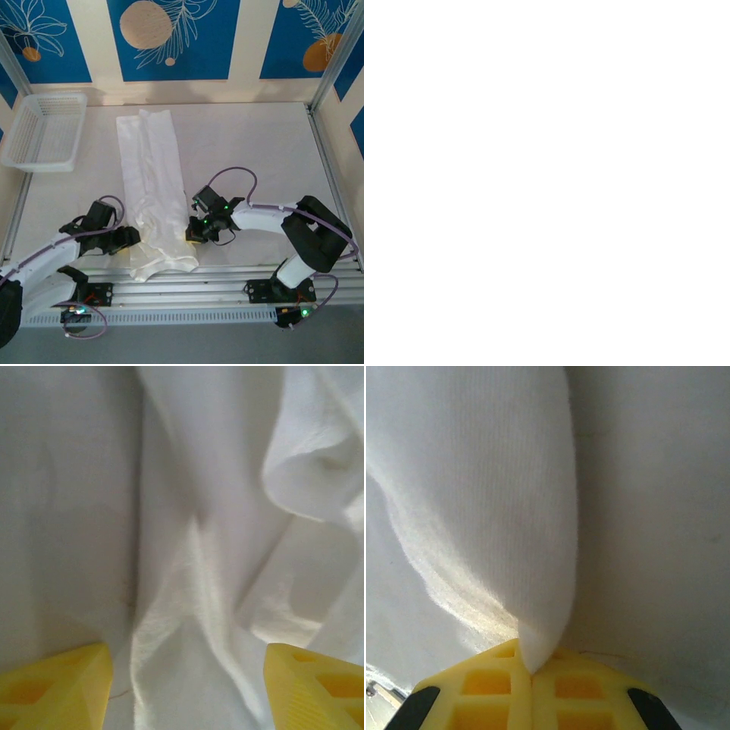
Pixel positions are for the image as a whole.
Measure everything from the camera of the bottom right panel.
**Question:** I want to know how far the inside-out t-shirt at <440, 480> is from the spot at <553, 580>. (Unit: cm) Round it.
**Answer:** 4 cm

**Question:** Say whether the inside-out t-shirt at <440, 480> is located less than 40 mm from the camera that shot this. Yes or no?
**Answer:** no

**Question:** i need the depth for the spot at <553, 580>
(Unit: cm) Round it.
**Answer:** 7 cm

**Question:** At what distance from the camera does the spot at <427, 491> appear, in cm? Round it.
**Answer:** 8 cm

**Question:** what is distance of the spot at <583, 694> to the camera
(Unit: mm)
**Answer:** 71 mm

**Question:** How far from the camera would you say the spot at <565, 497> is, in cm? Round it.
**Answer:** 7 cm

